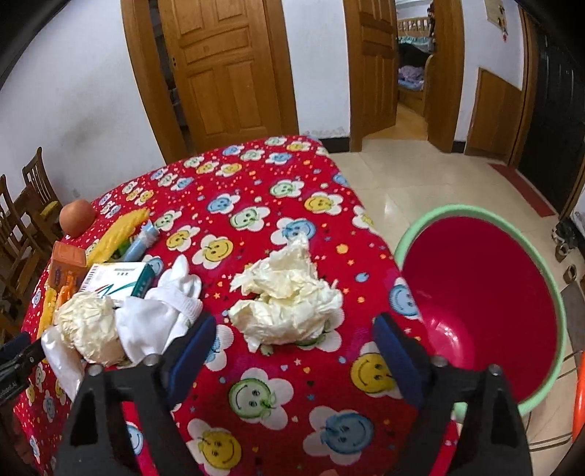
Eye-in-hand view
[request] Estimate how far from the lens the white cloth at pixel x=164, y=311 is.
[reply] 0.119 metres
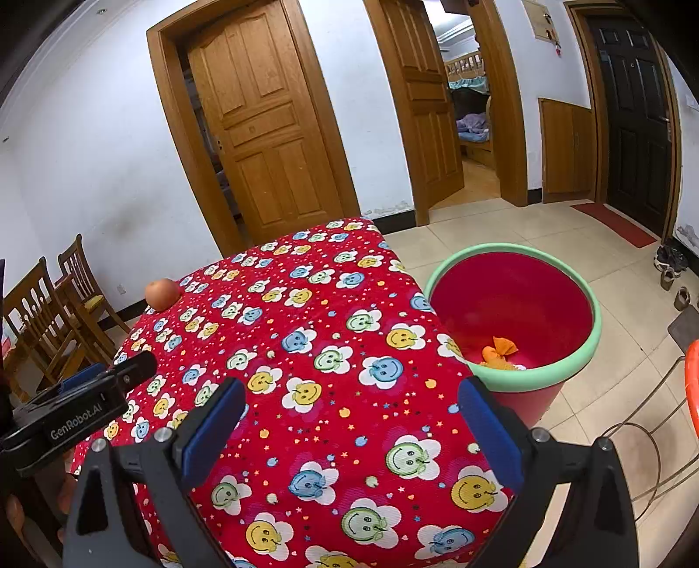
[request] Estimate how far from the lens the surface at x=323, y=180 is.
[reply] 1.662 metres
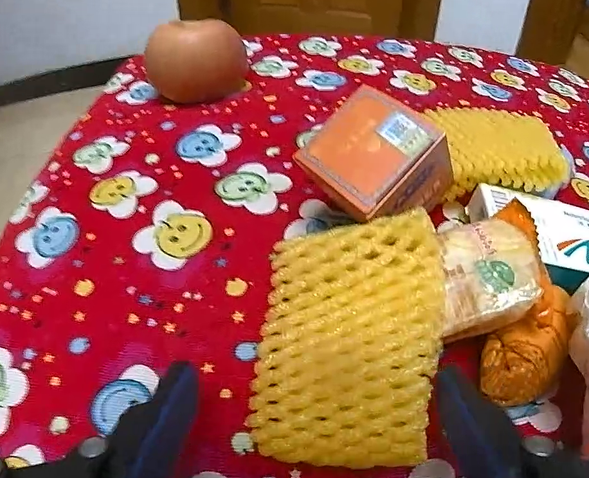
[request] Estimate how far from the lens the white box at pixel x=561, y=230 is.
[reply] 0.154 metres
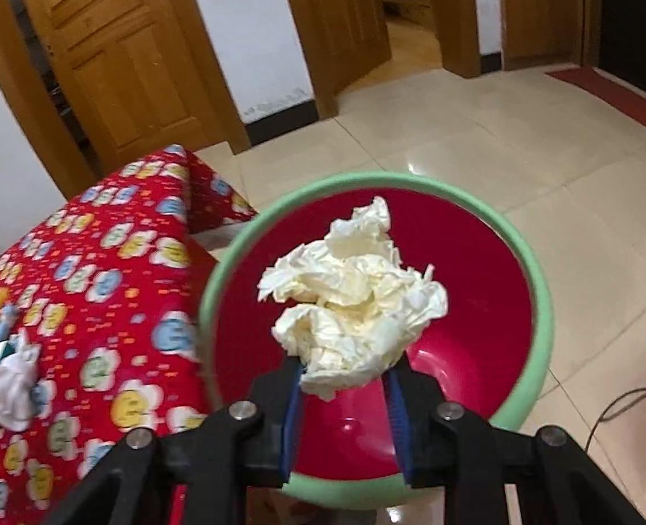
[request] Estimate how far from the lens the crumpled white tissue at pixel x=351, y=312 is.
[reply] 0.103 metres
